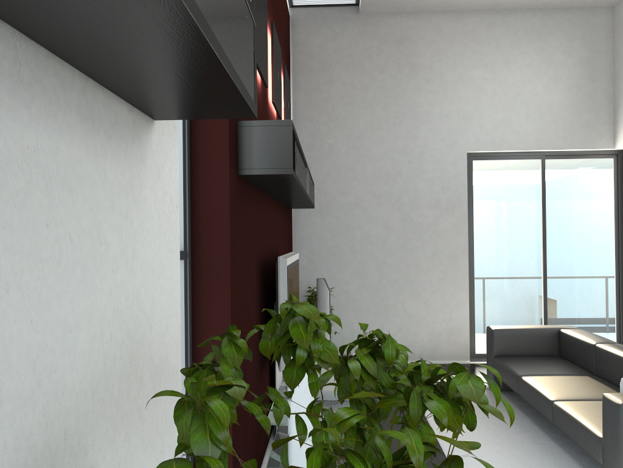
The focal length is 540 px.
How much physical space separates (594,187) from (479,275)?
186 centimetres

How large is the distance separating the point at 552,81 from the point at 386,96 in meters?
2.11

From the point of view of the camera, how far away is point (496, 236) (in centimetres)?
698

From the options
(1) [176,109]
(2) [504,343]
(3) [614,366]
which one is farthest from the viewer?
(2) [504,343]

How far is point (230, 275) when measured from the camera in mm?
2750

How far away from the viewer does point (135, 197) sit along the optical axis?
1.43 m

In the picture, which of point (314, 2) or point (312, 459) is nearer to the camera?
point (312, 459)

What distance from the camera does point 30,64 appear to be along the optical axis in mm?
939

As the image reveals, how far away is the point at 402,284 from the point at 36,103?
20.5ft

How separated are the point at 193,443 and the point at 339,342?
6.36 metres

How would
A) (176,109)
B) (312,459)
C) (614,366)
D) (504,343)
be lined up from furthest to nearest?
(504,343), (614,366), (176,109), (312,459)

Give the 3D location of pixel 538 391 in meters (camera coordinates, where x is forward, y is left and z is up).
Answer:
(4.33, -1.82, -1.26)

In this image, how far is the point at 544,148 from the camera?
6.86 m

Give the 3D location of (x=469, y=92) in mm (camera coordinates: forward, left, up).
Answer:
(6906, -2029, 1811)

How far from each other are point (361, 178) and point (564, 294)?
302cm

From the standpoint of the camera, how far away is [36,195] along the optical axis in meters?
0.95

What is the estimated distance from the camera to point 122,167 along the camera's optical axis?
4.41 feet

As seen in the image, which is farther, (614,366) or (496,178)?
(496,178)

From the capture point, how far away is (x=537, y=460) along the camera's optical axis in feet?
12.7

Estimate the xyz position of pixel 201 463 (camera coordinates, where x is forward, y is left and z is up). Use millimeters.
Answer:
(711, 145, -302)

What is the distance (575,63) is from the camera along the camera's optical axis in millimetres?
6855

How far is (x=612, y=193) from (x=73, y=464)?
24.2ft
